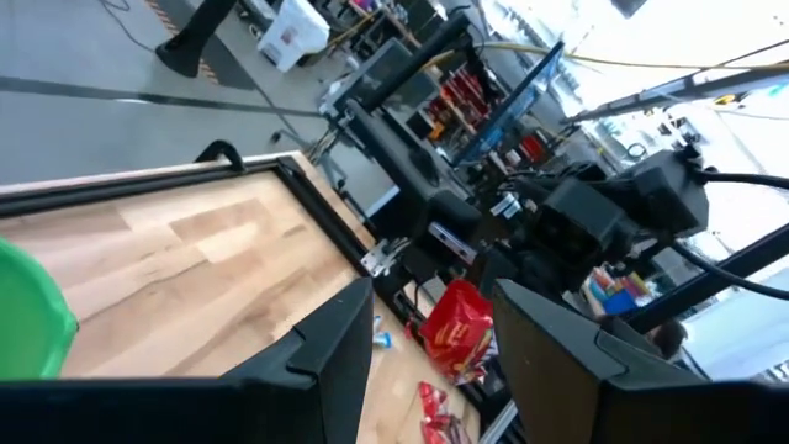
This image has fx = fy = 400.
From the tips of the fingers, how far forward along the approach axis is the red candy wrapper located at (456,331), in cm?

9.2

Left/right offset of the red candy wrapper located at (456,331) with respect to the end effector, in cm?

right: 2.2

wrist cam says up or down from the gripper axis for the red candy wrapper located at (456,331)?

down

